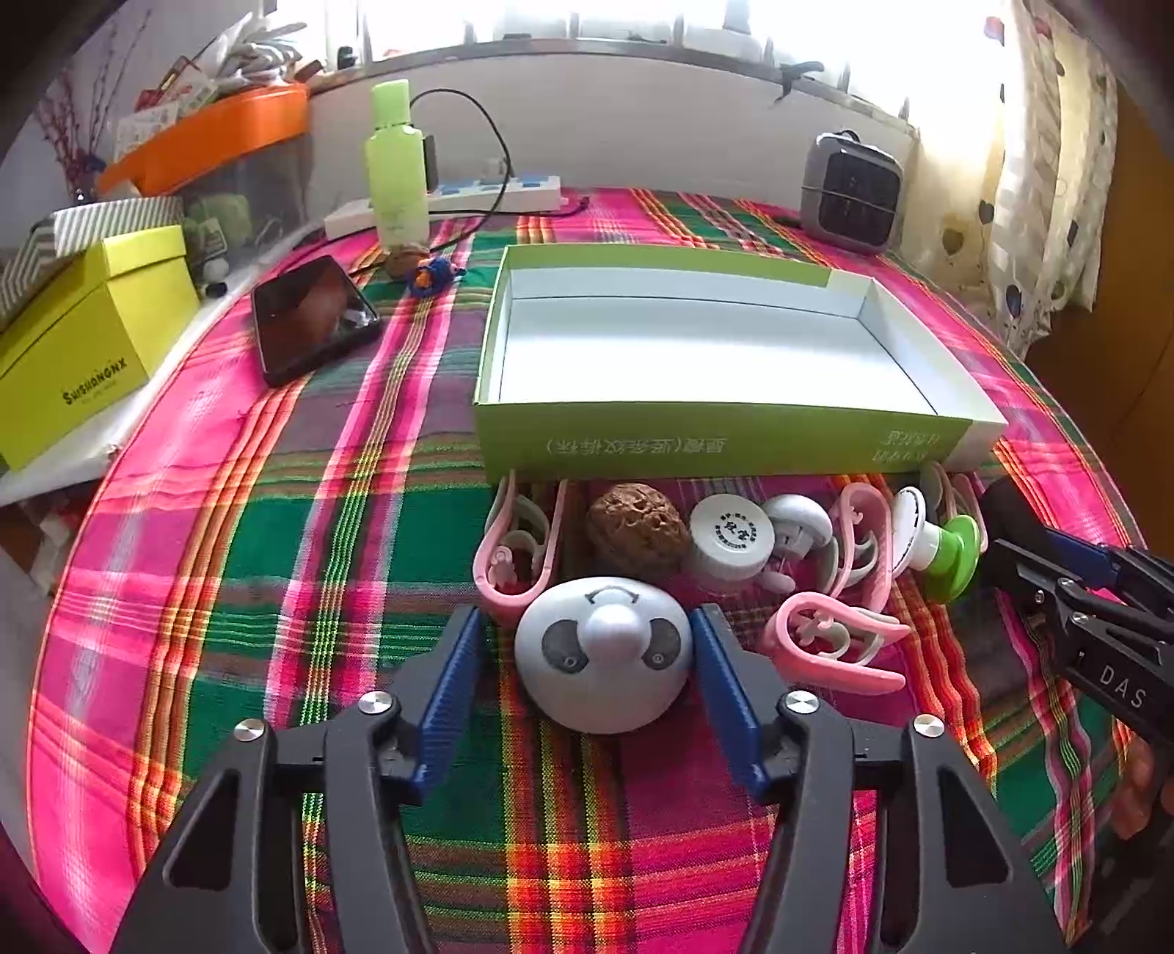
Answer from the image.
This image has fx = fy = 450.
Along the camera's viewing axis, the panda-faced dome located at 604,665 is 9.7 centimeters out.
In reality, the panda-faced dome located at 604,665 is 4.4 centimeters wide.
